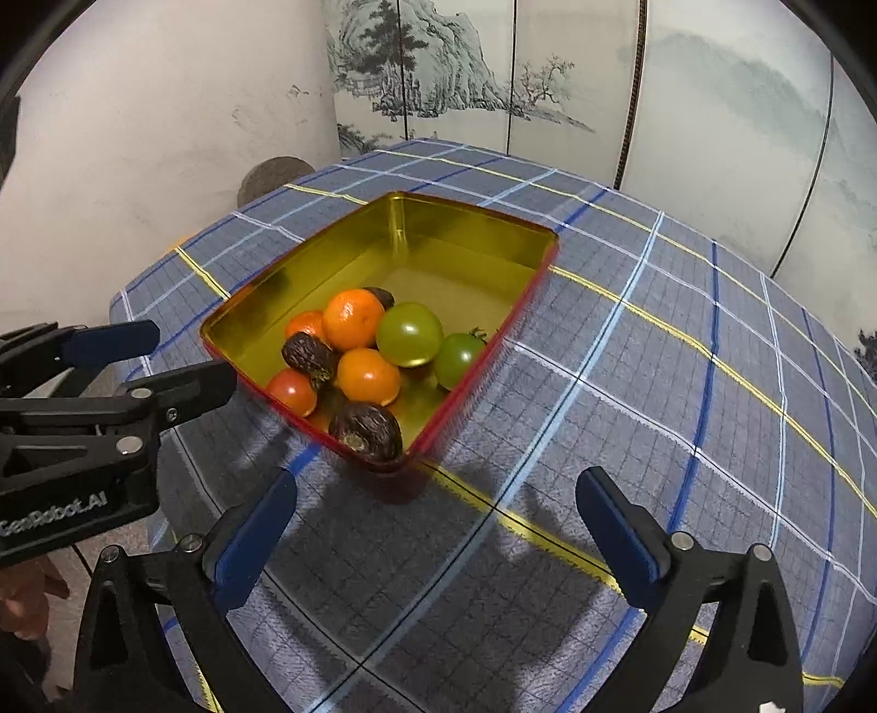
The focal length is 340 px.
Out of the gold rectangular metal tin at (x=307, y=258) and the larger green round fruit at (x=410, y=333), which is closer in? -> The larger green round fruit, I think.
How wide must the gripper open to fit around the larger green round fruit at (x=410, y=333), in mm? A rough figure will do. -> About 37 mm.
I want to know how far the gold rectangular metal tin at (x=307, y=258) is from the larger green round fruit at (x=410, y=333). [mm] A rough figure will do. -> I get 142 mm.
